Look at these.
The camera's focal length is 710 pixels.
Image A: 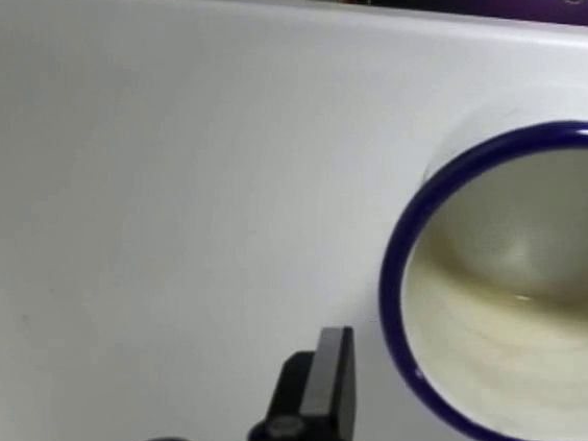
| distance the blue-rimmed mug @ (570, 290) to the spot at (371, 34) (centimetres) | 10.9 |
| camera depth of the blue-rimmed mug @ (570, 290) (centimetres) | 23.5 |
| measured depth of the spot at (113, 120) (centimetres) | 26.5 |
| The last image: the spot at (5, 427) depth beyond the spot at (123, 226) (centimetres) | 5.2 |
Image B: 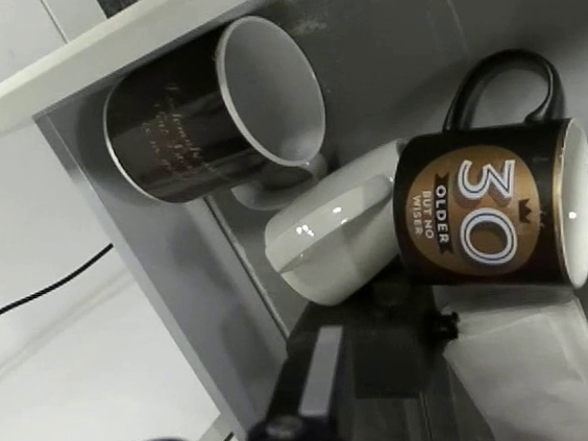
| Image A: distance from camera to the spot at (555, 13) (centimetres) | 38.7 |
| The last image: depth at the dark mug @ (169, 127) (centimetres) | 41.7 |
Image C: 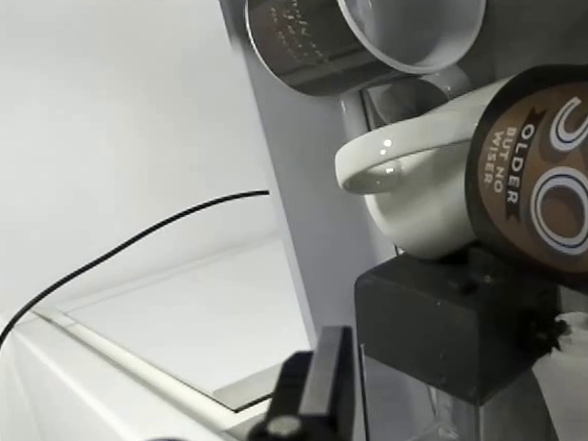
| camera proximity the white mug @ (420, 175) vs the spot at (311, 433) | spot at (311, 433) |
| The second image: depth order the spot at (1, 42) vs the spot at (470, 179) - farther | spot at (1, 42) |
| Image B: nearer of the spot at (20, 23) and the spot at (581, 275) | spot at (581, 275) |
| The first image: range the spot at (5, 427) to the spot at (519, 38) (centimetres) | 27.0 |
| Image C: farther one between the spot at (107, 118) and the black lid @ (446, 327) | spot at (107, 118) |
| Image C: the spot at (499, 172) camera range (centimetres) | 25.9 |
